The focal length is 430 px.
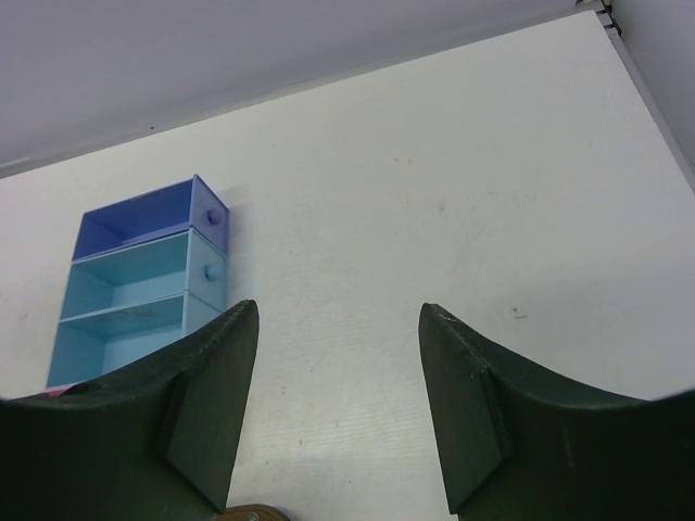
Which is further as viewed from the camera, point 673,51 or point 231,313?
point 673,51

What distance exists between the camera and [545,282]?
40.4cm

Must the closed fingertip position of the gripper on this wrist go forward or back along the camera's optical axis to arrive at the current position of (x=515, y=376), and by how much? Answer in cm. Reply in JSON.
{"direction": "back", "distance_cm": 6.7}

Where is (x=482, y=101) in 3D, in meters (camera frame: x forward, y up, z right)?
(0.522, 0.193, 0.169)

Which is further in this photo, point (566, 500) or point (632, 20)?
point (632, 20)

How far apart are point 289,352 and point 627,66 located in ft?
1.649

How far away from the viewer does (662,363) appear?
0.347 m

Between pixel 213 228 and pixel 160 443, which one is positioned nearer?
pixel 160 443

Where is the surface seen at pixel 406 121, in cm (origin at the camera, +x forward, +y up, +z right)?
(54.2, 17.5, 7.8)

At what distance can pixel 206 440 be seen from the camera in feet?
0.312

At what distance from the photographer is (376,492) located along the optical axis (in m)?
0.365

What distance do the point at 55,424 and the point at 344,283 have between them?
42.0cm

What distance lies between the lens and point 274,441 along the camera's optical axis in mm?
410

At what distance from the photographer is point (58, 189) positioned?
69.2 cm

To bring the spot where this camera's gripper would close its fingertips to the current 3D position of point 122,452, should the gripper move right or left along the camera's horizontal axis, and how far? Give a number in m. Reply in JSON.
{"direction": "left", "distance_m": 0.028}

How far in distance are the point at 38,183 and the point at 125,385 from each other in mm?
814

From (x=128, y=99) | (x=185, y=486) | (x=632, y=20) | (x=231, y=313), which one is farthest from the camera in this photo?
(x=128, y=99)

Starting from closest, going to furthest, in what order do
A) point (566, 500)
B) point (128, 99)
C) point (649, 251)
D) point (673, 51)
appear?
point (566, 500), point (649, 251), point (673, 51), point (128, 99)

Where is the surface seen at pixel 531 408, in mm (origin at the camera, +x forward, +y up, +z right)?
(63, -22, 28)

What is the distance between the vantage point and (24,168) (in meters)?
0.762

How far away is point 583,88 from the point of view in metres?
0.488

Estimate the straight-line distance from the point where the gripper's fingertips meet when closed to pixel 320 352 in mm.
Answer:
299

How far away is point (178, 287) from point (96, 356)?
12.2 centimetres

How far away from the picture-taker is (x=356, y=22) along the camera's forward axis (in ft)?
1.904

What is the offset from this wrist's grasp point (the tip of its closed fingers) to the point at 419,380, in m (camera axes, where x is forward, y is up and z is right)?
(0.247, -0.094, 0.072)

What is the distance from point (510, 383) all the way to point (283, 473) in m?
0.373

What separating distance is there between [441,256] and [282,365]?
0.654 ft
